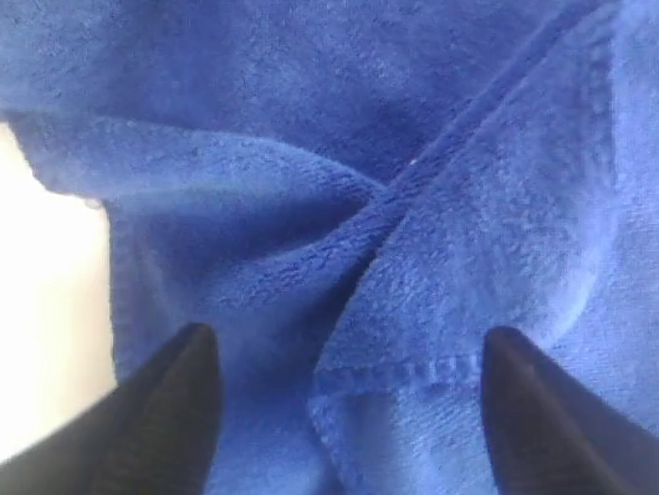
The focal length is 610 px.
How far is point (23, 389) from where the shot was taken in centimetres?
18.0

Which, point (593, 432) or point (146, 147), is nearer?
point (593, 432)

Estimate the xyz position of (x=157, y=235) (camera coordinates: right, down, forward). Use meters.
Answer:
(-0.048, -0.003, 0.172)

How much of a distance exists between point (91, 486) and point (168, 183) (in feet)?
0.35

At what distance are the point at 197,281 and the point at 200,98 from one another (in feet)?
0.17

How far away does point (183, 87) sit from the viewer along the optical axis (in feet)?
0.56

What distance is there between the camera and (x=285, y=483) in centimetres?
16.2

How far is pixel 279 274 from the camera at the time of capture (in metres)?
0.16

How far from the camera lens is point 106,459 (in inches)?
2.94

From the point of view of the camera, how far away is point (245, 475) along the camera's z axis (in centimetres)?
16.0

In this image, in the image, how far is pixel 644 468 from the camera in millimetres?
72

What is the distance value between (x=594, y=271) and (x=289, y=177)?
80 mm

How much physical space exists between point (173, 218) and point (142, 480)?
0.322 ft

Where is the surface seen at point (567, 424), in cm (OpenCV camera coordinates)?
(3.2, 2.4, 8.3)

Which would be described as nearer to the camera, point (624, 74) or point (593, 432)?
point (593, 432)

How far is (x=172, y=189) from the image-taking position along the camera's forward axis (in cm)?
16.6

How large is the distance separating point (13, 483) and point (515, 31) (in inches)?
5.79

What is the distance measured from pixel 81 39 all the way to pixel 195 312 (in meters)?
0.08

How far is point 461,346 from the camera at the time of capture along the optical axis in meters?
0.14

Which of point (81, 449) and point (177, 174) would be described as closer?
point (81, 449)

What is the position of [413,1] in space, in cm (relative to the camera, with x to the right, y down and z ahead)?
(2.3, -6.6, 16.2)
